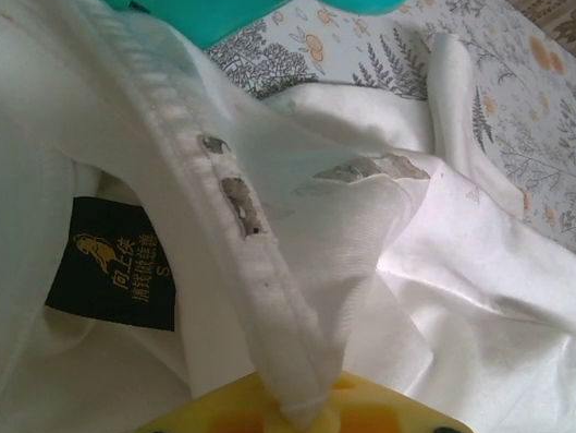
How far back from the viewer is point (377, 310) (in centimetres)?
15.2

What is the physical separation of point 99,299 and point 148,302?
0.013 m

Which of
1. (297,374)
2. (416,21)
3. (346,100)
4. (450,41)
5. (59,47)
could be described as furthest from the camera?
(416,21)

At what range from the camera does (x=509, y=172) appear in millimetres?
333

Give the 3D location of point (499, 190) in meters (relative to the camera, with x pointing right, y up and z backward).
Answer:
(0.152, 0.019, -0.302)

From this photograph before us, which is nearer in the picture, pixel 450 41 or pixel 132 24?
pixel 132 24

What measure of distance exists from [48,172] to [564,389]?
0.240 m

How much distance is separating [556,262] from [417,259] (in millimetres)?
93

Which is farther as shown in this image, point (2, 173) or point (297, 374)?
point (2, 173)

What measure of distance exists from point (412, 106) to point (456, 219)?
0.114 m

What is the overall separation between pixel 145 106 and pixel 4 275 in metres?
0.065

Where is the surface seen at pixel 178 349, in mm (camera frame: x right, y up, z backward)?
(-35, -42, -132)

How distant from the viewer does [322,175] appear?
0.456ft

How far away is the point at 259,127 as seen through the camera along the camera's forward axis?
165 millimetres

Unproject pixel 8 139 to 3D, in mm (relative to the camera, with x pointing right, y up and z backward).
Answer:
(-83, 23, -126)

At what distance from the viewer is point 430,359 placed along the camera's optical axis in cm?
15.1

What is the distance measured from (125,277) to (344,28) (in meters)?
0.207

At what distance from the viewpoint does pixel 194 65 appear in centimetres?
12.7

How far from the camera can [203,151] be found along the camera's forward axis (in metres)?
0.083

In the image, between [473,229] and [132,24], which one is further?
[473,229]

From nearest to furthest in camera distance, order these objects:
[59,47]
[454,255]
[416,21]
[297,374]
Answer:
[297,374] → [59,47] → [454,255] → [416,21]

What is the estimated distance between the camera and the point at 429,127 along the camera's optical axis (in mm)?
278

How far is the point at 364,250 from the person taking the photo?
0.109m
